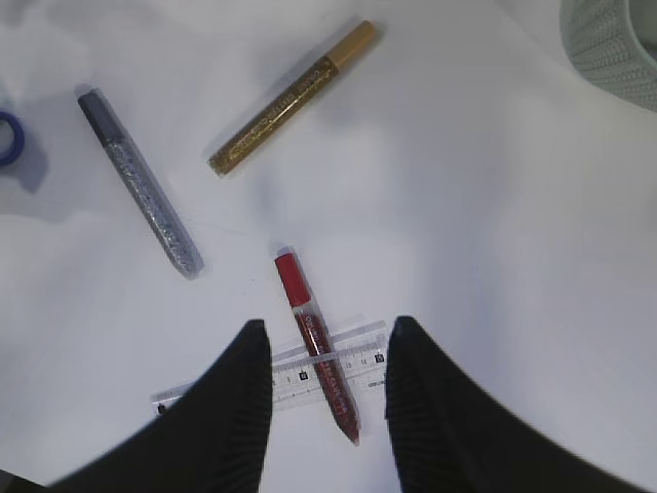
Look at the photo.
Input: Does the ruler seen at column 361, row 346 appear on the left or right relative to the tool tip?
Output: Hmm, right.
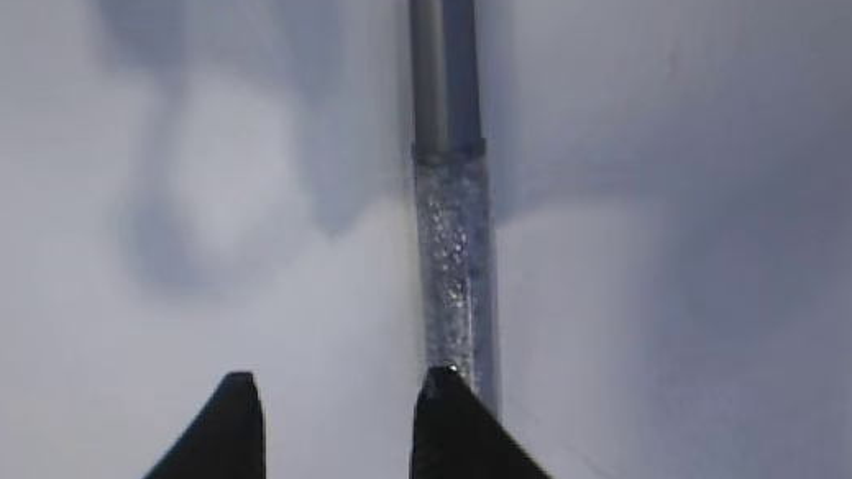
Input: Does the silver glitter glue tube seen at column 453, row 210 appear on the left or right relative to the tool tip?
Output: Hmm, right.
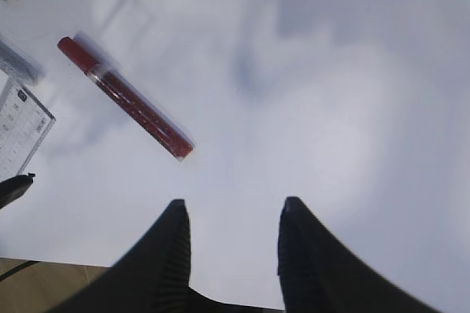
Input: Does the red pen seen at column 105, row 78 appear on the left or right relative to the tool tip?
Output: Hmm, left.
